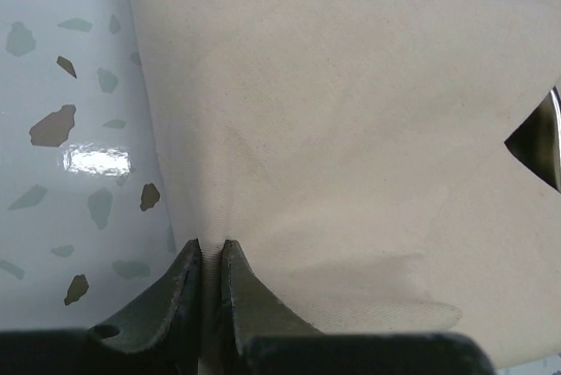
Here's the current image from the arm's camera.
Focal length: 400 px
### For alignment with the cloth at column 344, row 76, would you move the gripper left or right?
right

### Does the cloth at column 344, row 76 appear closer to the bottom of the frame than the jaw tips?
no

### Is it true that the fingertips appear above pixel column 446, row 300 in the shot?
yes

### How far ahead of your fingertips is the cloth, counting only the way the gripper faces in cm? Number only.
8.3

